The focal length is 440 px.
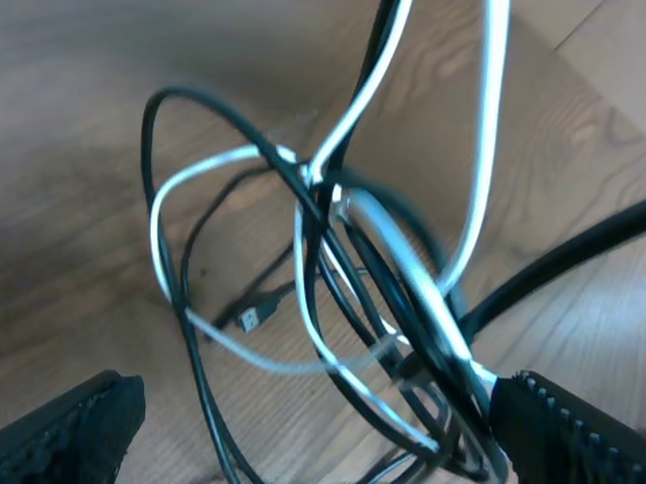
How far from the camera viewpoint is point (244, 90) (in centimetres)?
39.5

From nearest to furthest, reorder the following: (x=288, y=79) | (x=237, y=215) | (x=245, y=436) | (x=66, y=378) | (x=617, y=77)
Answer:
1. (x=245, y=436)
2. (x=66, y=378)
3. (x=237, y=215)
4. (x=288, y=79)
5. (x=617, y=77)

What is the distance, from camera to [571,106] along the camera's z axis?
2.002ft

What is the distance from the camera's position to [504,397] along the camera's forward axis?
0.09m

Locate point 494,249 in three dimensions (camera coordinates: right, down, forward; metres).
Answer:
(0.166, 0.007, 0.423)

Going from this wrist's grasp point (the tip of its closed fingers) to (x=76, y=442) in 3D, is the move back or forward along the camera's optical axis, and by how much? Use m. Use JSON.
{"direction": "back", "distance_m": 0.020}

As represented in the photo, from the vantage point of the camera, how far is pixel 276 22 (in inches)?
17.94

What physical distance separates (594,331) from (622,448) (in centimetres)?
42.4

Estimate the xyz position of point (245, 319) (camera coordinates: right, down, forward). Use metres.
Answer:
(-0.053, 0.053, 0.300)

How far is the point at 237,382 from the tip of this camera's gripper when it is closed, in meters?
0.20

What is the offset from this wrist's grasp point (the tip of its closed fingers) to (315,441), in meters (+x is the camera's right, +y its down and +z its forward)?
(-0.003, 0.095, 0.186)

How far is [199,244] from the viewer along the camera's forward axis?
0.31 metres

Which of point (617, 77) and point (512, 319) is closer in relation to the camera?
point (512, 319)

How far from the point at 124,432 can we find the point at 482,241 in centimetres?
38.4

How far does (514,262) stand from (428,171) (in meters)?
0.12

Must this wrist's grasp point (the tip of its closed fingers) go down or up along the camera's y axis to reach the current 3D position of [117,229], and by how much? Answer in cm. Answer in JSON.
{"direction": "up", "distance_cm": 4.2}

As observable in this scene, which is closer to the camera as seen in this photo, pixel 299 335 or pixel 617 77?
pixel 299 335

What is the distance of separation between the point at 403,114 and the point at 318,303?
24.3 cm

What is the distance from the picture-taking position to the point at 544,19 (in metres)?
0.66

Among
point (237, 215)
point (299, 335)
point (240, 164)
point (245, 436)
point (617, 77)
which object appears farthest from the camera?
point (617, 77)

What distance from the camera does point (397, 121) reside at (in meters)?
0.46

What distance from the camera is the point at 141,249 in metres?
0.30

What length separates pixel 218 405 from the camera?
26.9 centimetres

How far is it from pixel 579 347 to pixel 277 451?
302 millimetres

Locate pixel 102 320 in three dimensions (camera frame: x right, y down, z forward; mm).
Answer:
(-135, 48, 267)

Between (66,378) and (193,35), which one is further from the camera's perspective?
(193,35)

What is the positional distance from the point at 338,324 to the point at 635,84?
605 millimetres
